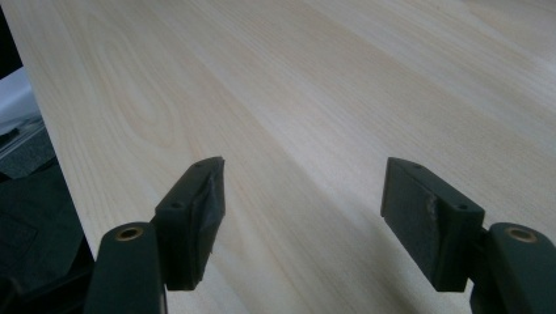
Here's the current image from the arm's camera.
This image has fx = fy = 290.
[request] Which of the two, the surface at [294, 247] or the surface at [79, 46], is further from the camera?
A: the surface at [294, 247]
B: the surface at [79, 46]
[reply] B
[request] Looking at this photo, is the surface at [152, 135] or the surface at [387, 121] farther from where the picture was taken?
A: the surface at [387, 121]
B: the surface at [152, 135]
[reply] B
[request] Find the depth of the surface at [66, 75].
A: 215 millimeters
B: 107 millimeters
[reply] A
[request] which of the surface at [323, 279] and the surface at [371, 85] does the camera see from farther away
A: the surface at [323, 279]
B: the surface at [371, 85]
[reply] B
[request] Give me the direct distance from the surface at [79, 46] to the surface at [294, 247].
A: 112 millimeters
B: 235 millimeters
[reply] B
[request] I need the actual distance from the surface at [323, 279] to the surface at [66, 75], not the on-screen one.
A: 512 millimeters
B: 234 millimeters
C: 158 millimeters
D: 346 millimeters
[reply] B
